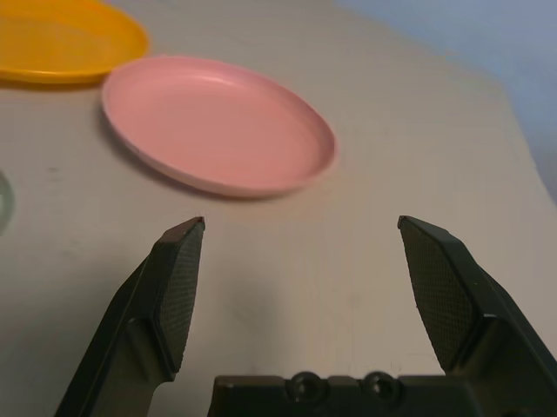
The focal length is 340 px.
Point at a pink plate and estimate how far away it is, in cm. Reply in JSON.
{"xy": [218, 127], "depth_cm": 30.6}
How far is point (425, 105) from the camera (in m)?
0.490
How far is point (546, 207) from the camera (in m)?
0.397
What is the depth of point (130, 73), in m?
0.285
